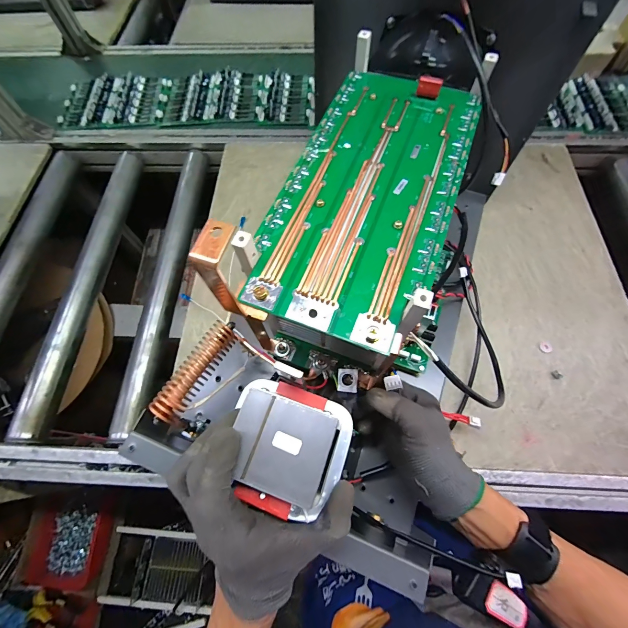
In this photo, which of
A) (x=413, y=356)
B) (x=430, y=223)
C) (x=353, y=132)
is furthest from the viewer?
(x=413, y=356)

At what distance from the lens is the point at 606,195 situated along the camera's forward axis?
2.110ft

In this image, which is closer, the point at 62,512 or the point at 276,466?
the point at 276,466

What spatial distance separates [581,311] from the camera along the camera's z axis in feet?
1.55

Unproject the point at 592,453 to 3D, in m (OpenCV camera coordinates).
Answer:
(0.363, 0.182, 0.396)

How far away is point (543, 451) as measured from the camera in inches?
15.57

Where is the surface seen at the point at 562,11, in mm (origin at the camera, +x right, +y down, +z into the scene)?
(269, -327, 328)

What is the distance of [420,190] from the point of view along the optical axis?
0.25 meters

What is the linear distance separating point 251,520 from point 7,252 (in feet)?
2.26

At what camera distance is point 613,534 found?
2.313 ft

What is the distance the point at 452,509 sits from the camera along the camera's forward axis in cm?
28.2

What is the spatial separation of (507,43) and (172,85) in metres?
0.71

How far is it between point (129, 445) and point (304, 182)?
12.34 inches

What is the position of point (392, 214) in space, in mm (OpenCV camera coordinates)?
(63, -79, 242)

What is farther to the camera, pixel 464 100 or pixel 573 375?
pixel 573 375

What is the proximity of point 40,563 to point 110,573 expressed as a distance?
139 mm

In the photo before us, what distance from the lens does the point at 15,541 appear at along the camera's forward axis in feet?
2.21

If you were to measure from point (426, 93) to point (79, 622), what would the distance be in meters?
1.05

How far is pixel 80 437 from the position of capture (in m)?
0.52

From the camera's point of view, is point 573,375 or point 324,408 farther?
point 573,375

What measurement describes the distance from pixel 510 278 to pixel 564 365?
0.15m

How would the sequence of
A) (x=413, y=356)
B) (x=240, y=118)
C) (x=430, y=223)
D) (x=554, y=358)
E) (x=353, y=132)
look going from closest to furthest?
(x=430, y=223) → (x=353, y=132) → (x=413, y=356) → (x=554, y=358) → (x=240, y=118)

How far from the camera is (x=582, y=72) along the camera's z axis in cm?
68.6
